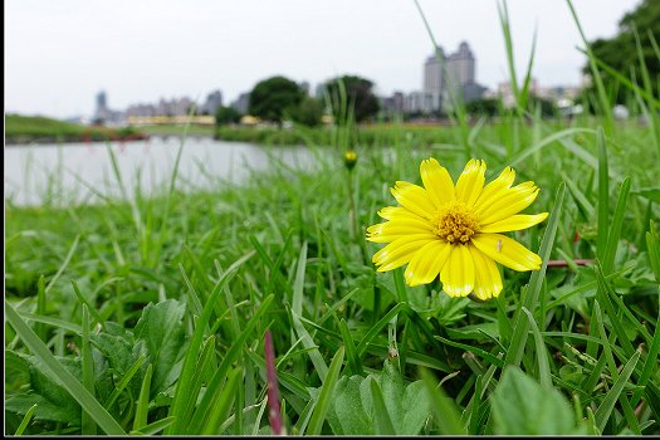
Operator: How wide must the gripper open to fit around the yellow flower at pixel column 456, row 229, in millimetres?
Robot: 43 mm.
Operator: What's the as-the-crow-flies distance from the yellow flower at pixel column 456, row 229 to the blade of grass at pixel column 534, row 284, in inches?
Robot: 1.0 in.
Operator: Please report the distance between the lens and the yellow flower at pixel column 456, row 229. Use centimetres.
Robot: 17.1 cm.
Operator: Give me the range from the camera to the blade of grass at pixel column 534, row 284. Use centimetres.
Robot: 17.9 cm.
